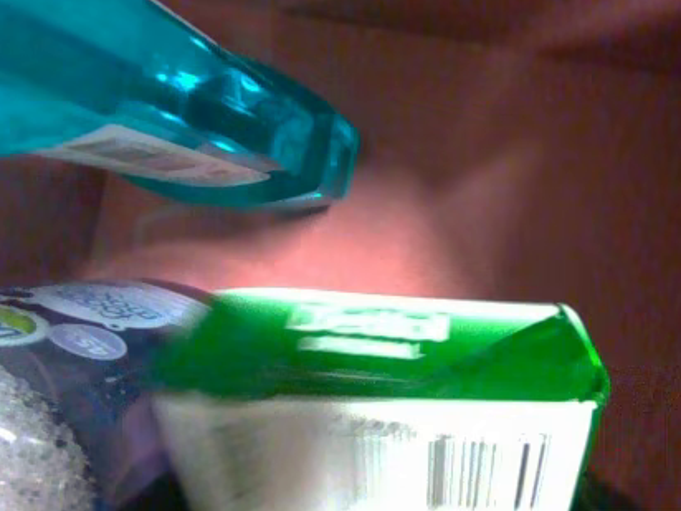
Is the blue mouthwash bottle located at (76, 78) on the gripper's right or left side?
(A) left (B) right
A
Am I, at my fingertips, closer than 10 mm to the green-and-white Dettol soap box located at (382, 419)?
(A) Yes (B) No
B
